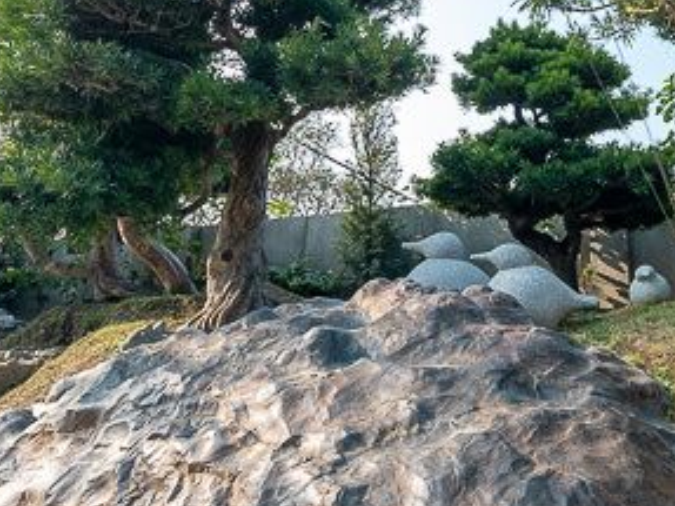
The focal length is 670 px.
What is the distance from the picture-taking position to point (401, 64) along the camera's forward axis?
520 cm

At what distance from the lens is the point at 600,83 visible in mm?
6576

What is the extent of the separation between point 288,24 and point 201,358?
3.33m

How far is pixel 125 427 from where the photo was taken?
313 centimetres

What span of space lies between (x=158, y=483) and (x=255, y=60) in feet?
11.5

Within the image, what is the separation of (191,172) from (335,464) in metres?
3.86

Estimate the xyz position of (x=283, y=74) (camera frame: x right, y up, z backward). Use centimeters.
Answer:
(-35, 136, -513)

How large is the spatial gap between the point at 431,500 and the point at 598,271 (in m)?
6.47

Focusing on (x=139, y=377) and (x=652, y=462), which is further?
(x=139, y=377)

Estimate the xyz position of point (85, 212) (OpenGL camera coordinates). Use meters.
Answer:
(-1.55, 0.36, -5.19)

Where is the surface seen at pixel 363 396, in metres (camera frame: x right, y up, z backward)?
(0.15, -0.49, -2.70)

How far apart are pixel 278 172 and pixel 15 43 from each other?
7874 millimetres

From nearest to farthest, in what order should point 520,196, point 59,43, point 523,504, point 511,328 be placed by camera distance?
point 523,504 → point 511,328 → point 59,43 → point 520,196

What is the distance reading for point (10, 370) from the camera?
6016 millimetres

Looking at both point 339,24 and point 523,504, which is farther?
point 339,24

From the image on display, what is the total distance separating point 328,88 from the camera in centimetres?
511

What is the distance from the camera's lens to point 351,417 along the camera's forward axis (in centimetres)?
260

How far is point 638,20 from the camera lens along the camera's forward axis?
3657mm

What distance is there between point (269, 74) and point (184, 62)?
2.28 feet

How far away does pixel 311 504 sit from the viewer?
230cm

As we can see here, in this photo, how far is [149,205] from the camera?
549cm

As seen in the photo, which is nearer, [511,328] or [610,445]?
[610,445]

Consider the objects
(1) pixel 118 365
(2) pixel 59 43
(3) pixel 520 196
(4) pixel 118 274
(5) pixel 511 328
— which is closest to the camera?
(5) pixel 511 328
